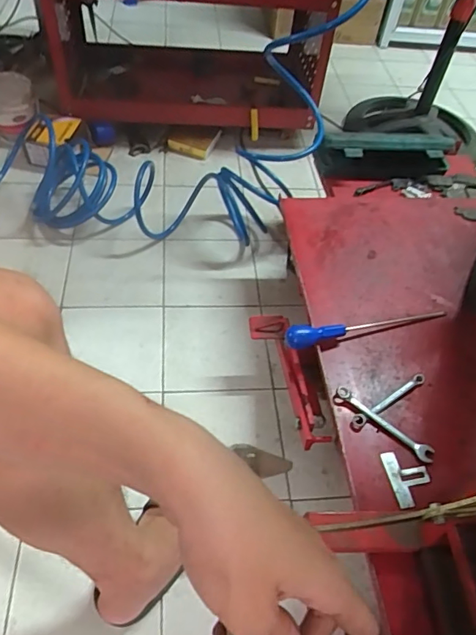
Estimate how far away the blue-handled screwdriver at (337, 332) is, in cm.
72.8
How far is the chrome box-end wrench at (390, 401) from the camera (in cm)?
67.2
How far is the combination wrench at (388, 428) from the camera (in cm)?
64.8
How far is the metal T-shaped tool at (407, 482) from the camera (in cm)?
60.9
